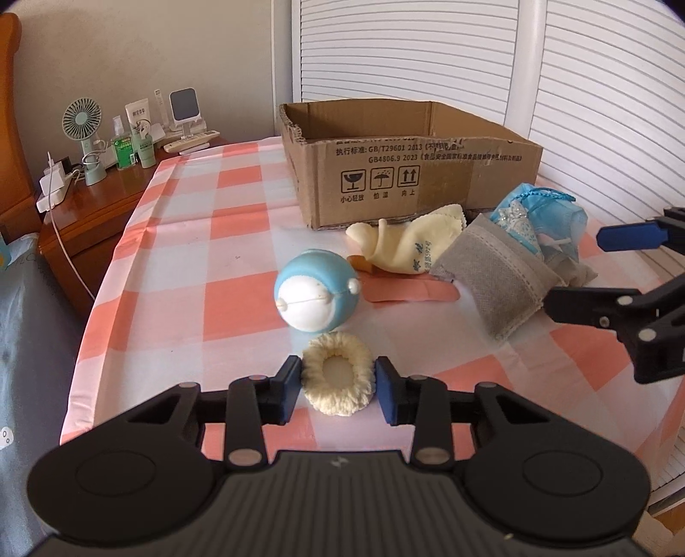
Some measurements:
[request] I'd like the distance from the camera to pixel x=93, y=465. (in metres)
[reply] 0.044 metres.
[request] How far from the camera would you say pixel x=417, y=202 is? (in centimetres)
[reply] Somewhere near 27.3 centimetres.
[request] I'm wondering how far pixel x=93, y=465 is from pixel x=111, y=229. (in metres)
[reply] Around 0.583 metres, point to point.
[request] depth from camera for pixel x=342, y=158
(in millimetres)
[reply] Depth: 228 millimetres.
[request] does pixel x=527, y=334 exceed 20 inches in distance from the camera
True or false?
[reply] False
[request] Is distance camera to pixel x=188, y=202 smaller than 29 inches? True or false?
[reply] True
